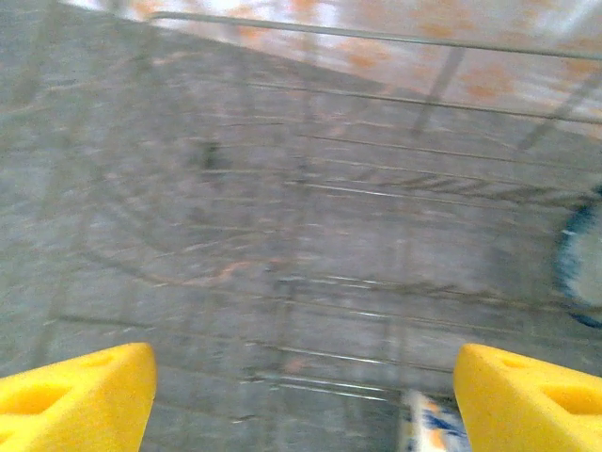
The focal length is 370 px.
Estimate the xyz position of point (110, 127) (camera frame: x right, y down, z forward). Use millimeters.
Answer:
(-230, -113, 432)

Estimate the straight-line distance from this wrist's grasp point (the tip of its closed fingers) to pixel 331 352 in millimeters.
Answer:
271

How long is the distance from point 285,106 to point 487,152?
0.240m

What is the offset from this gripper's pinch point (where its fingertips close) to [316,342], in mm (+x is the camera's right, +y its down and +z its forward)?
(11, 79, 258)

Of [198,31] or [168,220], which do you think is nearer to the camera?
[168,220]

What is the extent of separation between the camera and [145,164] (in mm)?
415

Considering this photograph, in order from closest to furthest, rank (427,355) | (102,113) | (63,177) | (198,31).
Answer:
(427,355), (63,177), (102,113), (198,31)

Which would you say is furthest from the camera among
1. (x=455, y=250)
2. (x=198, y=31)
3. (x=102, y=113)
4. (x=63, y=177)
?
(x=198, y=31)

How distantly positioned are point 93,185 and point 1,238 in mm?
107

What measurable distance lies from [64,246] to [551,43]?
20.72 inches

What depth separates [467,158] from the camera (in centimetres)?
41.5

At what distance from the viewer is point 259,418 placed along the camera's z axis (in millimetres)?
330

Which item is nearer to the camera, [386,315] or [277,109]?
[386,315]

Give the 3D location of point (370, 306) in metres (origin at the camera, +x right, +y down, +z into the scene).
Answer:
(0.064, 0.082, 0.362)

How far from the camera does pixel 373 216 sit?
0.393 m

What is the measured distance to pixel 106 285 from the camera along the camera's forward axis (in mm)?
370

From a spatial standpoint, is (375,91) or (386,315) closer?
(386,315)

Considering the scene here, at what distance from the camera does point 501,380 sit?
0.073 metres

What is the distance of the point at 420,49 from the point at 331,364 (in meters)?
0.341

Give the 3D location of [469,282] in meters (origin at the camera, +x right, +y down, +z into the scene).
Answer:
(0.167, 0.060, 0.369)

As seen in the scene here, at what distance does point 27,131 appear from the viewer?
1.412 feet

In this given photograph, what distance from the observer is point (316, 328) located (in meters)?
0.356

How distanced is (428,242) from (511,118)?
0.630 feet

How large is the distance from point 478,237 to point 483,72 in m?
0.180

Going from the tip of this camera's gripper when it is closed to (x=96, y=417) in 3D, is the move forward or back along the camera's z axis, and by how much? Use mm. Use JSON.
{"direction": "back", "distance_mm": 24}

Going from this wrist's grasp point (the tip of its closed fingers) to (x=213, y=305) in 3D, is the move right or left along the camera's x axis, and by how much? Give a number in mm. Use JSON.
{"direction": "left", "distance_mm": 90}

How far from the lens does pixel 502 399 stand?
0.073 meters
